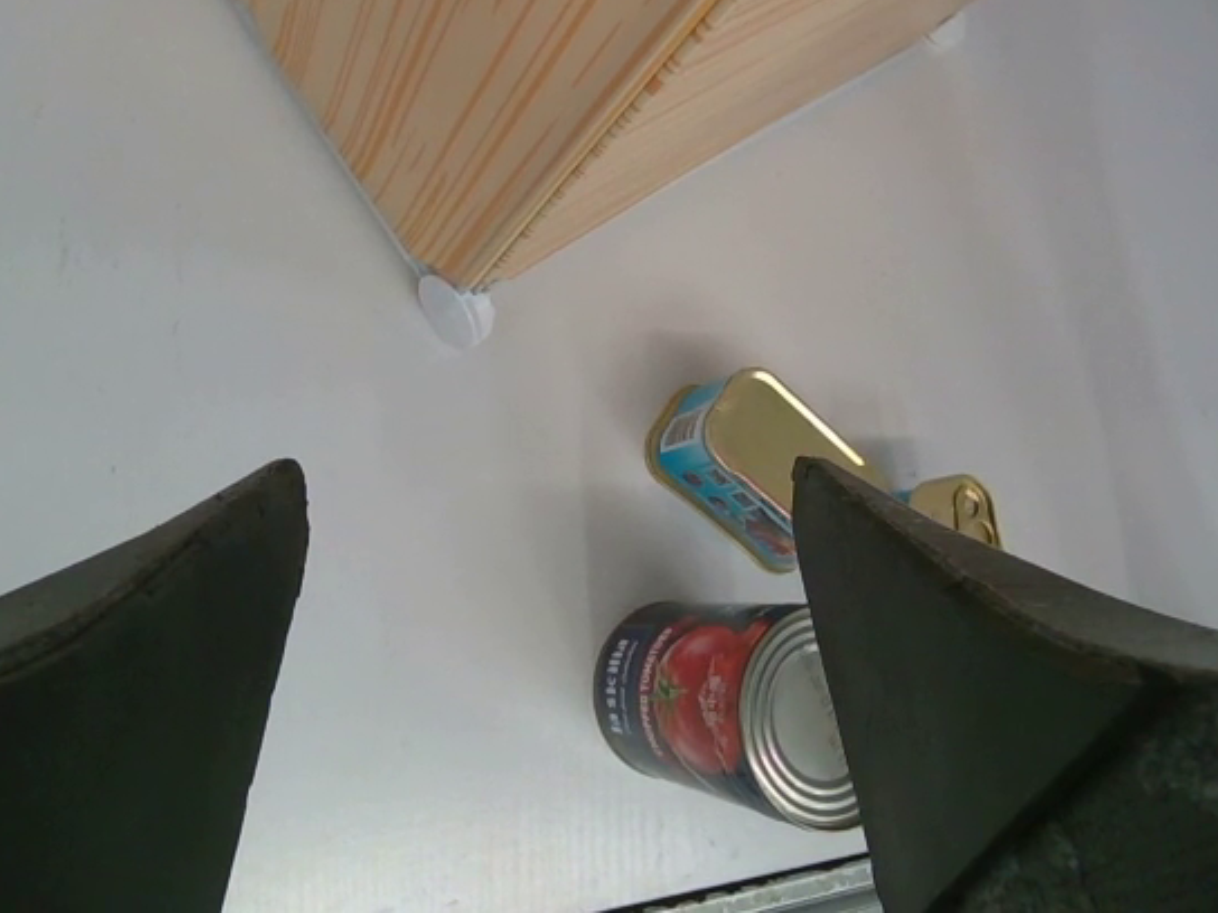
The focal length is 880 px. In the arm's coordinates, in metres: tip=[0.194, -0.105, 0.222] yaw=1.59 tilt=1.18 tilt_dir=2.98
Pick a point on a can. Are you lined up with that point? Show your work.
Can: pixel (710, 694)
Going straight down, the gripper lands at: (339, 560)
Error right in the image ≈ 0.111 m
Error up in the image ≈ -0.048 m
Image right, in the arm's axes = (cos(yaw), sin(yaw)) = (cos(1.59), sin(1.59)) = (-0.019, 1.000)
Image up, in the arm's axes = (-sin(yaw), cos(yaw)) = (-1.000, -0.019)
Move = error right · image right + error up · image up = 0.111 · (-0.019, 1.000) + (-0.048) · (-1.000, -0.019) = (0.046, 0.112) m
New position = tip + move = (0.194, -0.105) + (0.046, 0.112) = (0.240, 0.007) m
Length of the move = √(0.046² + 0.112²) = 0.121 m
Lined up (within 0.02 m)? 0.121 ≥ 0.02, so no
